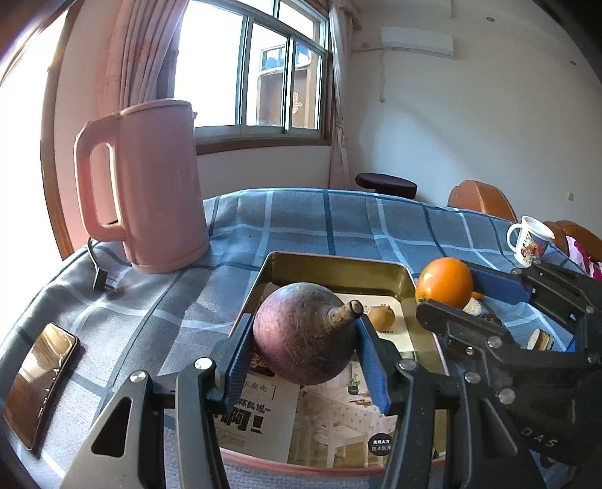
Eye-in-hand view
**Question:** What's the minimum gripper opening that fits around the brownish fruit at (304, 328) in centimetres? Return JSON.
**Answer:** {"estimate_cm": 4.7}

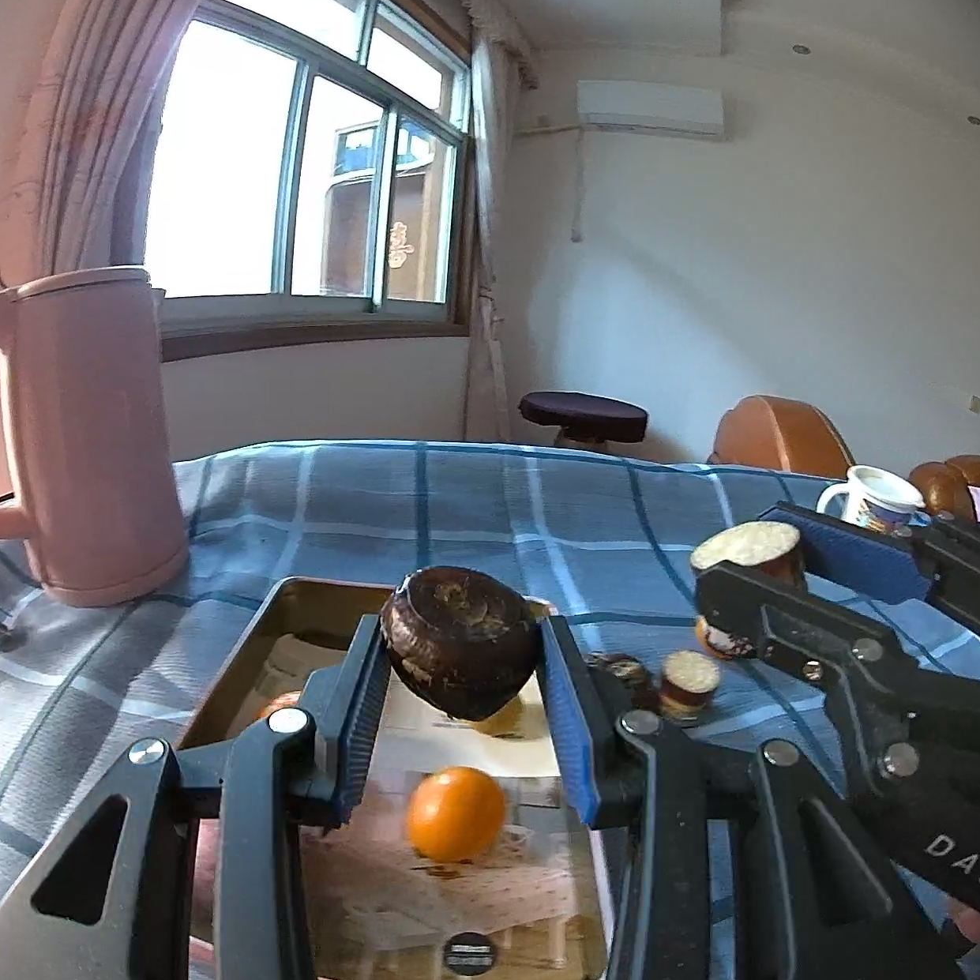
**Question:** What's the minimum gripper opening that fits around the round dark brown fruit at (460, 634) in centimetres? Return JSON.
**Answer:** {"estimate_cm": 3.7}

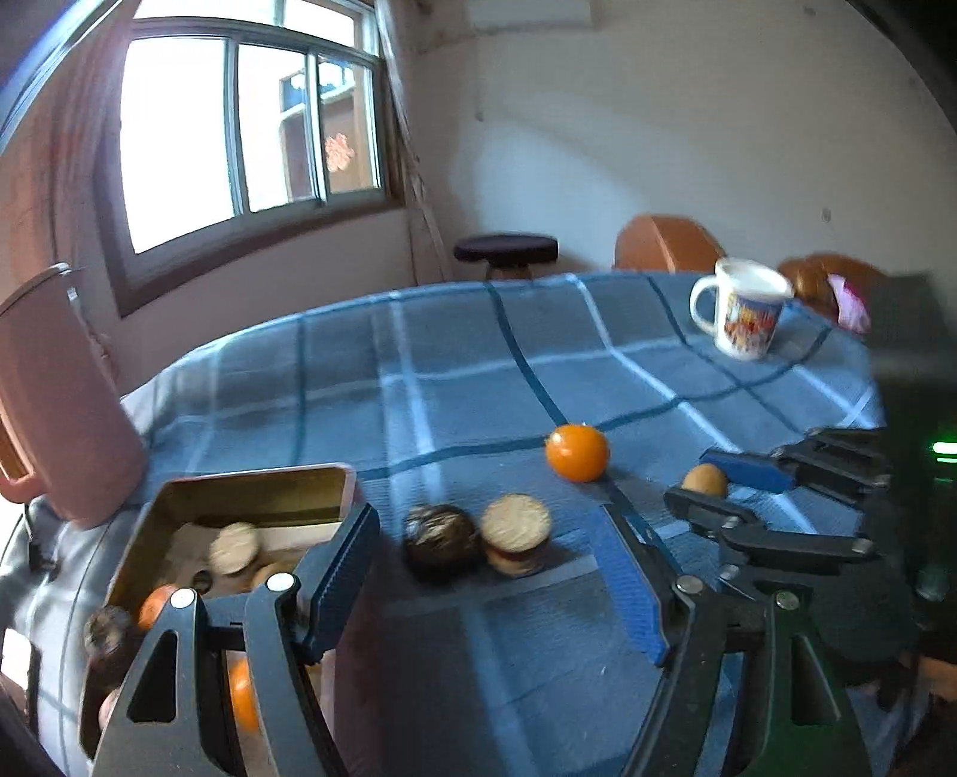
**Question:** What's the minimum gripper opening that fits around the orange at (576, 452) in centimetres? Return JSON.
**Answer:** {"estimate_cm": 4.0}

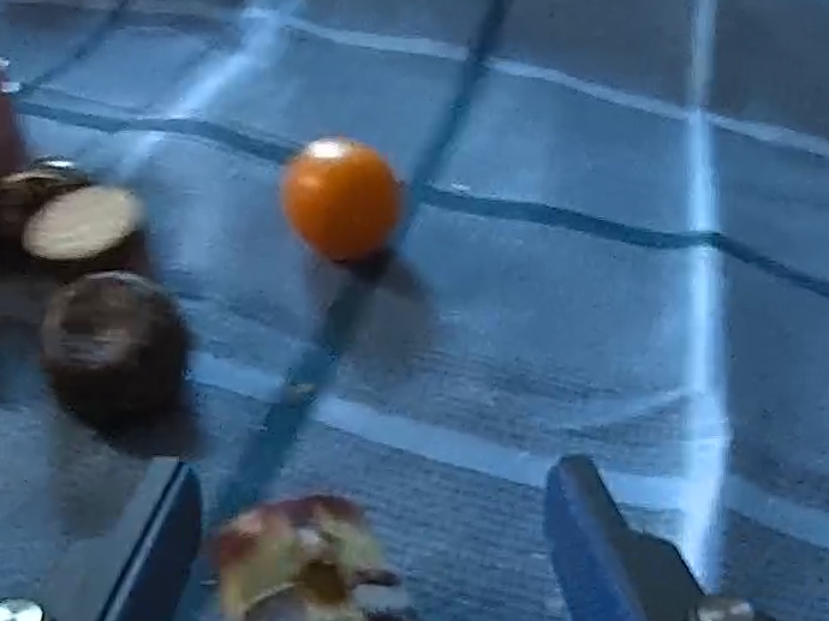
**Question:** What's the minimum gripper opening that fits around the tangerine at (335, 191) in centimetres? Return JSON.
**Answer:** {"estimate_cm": 3.9}

